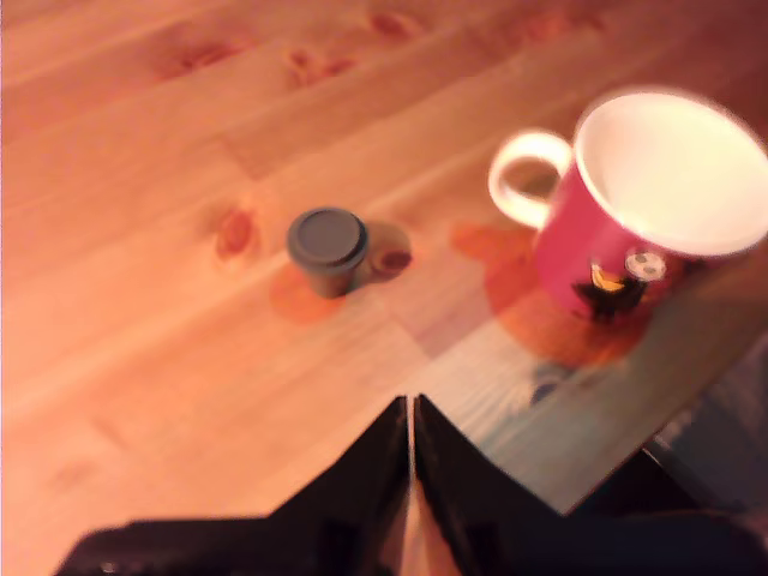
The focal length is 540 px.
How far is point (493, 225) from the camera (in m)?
0.30
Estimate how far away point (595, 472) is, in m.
0.24
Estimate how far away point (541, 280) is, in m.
0.28
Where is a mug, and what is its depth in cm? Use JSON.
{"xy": [660, 197], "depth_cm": 27.1}
